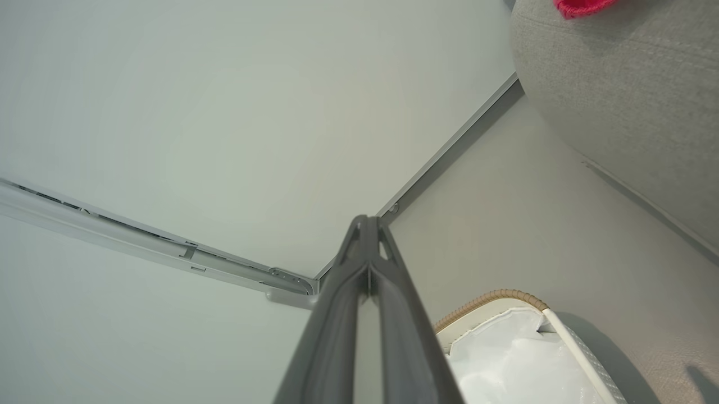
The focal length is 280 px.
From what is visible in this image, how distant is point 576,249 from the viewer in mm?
402

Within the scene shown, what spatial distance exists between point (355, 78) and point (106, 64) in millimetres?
437

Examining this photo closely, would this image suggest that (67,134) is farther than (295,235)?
No

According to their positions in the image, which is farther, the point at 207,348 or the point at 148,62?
the point at 207,348

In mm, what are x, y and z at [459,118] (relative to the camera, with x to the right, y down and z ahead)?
(227, -188, 615)

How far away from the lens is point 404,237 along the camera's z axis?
749 mm

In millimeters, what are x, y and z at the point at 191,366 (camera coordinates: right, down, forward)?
(-338, 335, 544)

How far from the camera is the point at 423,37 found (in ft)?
1.660

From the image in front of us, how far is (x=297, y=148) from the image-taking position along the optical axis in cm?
61.7

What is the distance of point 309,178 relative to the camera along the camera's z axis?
2.197ft

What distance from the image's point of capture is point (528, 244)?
1.529 ft

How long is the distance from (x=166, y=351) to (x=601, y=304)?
746 millimetres

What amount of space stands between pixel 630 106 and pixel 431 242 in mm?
503

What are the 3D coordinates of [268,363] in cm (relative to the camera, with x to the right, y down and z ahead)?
(-21.0, 38.1, 63.5)

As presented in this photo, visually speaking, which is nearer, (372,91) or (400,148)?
(372,91)

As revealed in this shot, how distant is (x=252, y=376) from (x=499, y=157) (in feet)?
2.384

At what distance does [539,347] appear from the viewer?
1.138 ft

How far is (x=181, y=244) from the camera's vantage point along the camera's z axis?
0.721m

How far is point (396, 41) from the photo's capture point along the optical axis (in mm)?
505

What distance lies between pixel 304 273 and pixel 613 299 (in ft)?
2.471

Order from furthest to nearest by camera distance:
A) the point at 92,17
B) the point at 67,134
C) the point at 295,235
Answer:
the point at 295,235, the point at 67,134, the point at 92,17

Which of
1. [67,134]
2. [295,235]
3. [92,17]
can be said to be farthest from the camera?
[295,235]

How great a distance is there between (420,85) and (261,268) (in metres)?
0.682
